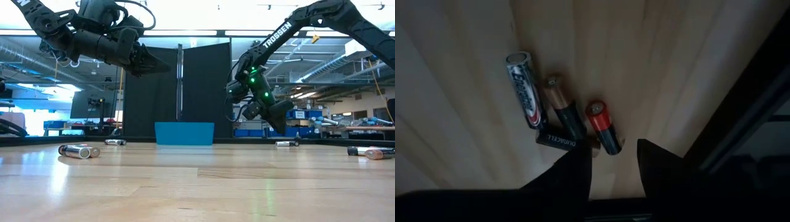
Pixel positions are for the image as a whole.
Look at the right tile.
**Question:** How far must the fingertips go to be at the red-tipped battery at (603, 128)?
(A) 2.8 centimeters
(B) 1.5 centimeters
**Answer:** A

